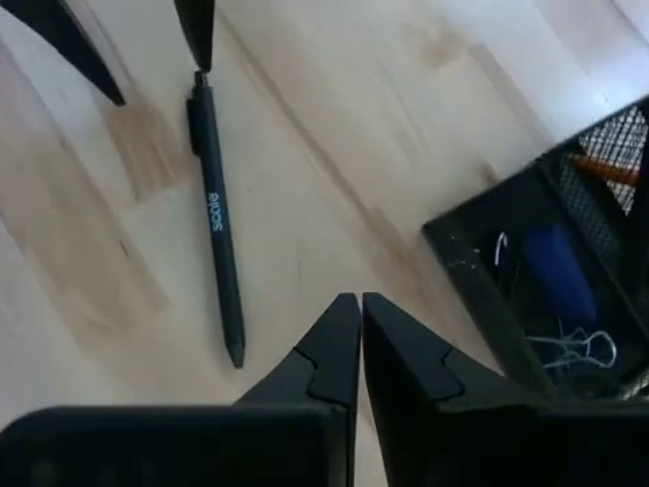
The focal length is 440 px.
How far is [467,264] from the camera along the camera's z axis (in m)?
0.206

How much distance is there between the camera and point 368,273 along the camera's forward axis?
21.9cm

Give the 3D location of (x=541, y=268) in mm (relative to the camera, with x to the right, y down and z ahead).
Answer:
(106, 12, 214)

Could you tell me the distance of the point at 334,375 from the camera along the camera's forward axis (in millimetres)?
65

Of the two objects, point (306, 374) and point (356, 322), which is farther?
point (356, 322)

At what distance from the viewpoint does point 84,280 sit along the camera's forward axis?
0.201 metres

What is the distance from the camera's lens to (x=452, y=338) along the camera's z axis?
0.219m

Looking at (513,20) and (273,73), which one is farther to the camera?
(513,20)

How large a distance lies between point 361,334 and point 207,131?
158mm

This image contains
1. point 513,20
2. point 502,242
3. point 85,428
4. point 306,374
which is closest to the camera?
point 85,428

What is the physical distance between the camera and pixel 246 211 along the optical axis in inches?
8.51

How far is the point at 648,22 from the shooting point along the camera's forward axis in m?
0.269

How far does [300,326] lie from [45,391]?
0.115m

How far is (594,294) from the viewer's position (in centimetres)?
20.8

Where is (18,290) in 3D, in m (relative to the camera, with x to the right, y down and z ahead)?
(-0.137, 0.021, 0.196)

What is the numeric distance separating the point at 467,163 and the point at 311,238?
9.5 cm

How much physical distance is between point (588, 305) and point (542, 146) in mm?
91

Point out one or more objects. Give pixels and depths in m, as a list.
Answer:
- binder clip (579, 348): 0.204 m
